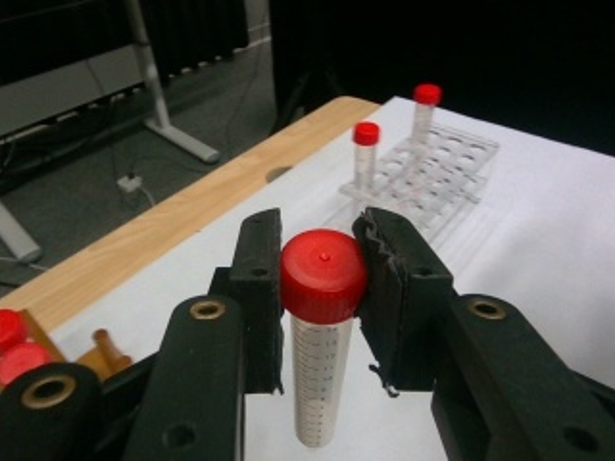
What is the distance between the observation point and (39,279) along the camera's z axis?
408 millimetres

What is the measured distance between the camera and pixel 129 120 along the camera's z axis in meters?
1.956

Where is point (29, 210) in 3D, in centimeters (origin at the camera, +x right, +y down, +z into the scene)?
(-101.2, -7.4, 145.4)

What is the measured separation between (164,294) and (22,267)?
116.0cm

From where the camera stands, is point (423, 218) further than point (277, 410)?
Yes

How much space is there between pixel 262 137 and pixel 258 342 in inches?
70.14

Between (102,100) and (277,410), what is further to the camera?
(102,100)

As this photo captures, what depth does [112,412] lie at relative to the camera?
6.1 centimetres

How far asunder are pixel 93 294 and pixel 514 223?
1.396 ft

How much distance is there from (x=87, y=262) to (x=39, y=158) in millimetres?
1611

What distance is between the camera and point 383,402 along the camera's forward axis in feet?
0.968

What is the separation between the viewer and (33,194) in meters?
1.528

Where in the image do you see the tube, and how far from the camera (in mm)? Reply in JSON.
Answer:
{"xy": [321, 377], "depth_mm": 119}

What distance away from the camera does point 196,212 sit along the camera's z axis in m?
0.487

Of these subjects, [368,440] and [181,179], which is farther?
[181,179]

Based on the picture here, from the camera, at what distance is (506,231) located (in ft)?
1.399

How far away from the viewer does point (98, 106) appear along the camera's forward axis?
2027mm

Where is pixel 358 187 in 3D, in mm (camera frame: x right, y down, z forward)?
(43, -37, 359)
